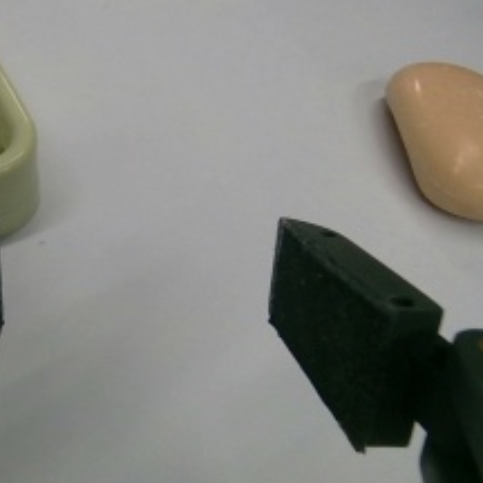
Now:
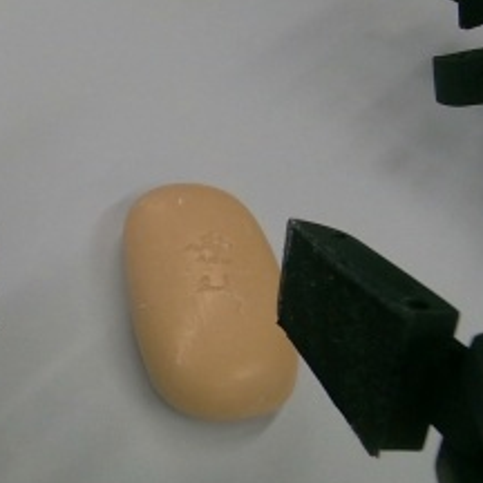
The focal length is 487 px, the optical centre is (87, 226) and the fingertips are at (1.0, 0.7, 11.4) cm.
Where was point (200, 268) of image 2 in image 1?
[471, 108]
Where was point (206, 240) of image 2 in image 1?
[473, 94]
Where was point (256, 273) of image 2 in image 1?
out of view
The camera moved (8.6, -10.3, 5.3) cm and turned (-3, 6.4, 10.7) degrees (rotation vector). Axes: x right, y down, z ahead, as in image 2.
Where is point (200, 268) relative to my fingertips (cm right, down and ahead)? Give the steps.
In image 1: (471, 108)
Lens distortion: small
With the camera's turn undone = (471, 108) rotated by (3, -6.4, -10.7) degrees = (367, 30)
Shift in y = 30 − 268 = -238 px
Pixels from centre = 30 − 226 = -196 px
Depth = (focal length × move down − pixels from centre × move ahead) ÷ shift = (487 × (-10.3) − (-196) × 5.3) ÷ (-238) = (-5016.1 − (-1038.8)) ÷ (-238) = -3977.3 ÷ (-238) = 16.7 cm
Right of the camera = (x − centre x) × depth ÷ focal length = (200 − 87) × 16.7 ÷ 487 = 3.9 cm
Down from the camera = (y − centre y) × depth ÷ focal length = (268 − 226) × 16.7 ÷ 487 = 1.4 cm
Offset = (right, down, depth) − fingertips = (3.9, 1.4, 16.7) − (1.0, 0.7, 11.4) = (2.9, 0.7, 5.3) cm
Between the fingers? no
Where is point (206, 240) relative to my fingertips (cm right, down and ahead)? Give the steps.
In image 1: (473, 94)
Lens distortion: small
With the camera's turn undone = (473, 94) rotated by (3, -6.4, -10.7) degrees = (367, 16)
Shift in y = 16 − 240 = -224 px
Pixels from centre = 16 − 226 = -210 px
Depth = (focal length × move down − pixels from centre × move ahead) ÷ shift = (487 × (-10.3) − (-210) × 5.3) ÷ (-224) = (-5016.1 − (-1113)) ÷ (-224) = -3903.1 ÷ (-224) = 17.4 cm
Right of the camera = (x − centre x) × depth ÷ focal length = (206 − 87) × 17.4 ÷ 487 = 4.3 cm
Down from the camera = (y − centre y) × depth ÷ focal length = (240 − 226) × 17.4 ÷ 487 = 0.5 cm
Offset = (right, down, depth) − fingertips = (4.3, 0.5, 17.4) − (1.0, 0.7, 11.4) = (3.3, -0.2, 6.0) cm
Between the fingers? no
